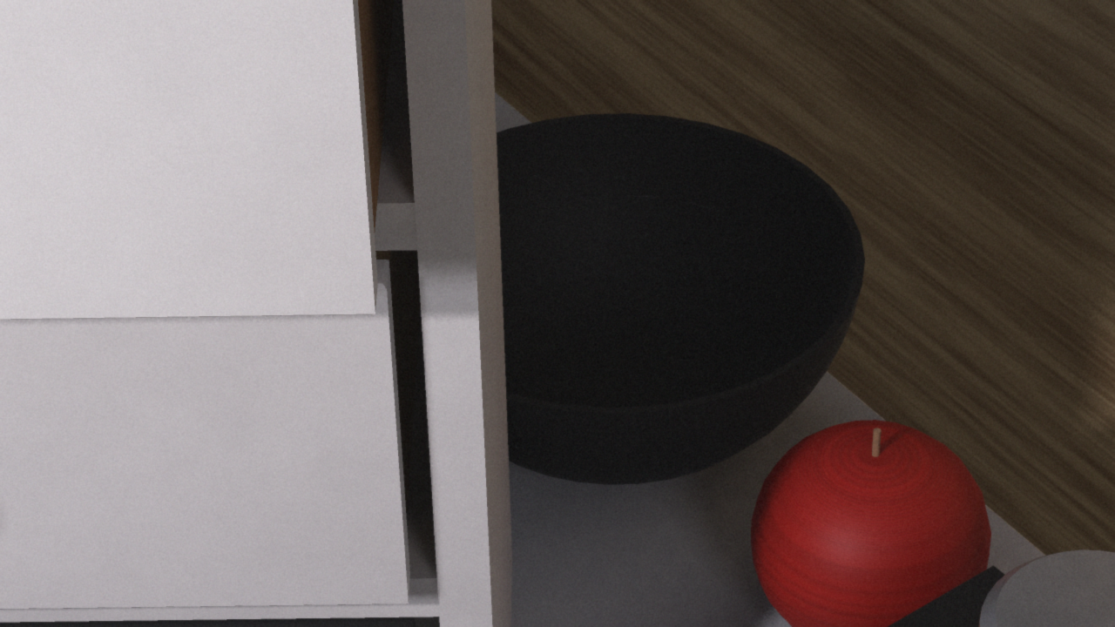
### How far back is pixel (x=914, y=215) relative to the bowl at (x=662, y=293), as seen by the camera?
Pixel (x=914, y=215) is farther from the camera than the bowl at (x=662, y=293) by 6.7 in.

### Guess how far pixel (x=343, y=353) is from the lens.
Pixel (x=343, y=353) appears at a camera distance of 29.1 in.

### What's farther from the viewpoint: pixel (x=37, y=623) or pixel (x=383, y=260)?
For pixel (x=37, y=623) versus pixel (x=383, y=260), the deeper object is pixel (x=37, y=623).

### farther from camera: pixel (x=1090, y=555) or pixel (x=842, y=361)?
Ranking pixel (x=1090, y=555) and pixel (x=842, y=361) by depth, the farther comes out as pixel (x=842, y=361).

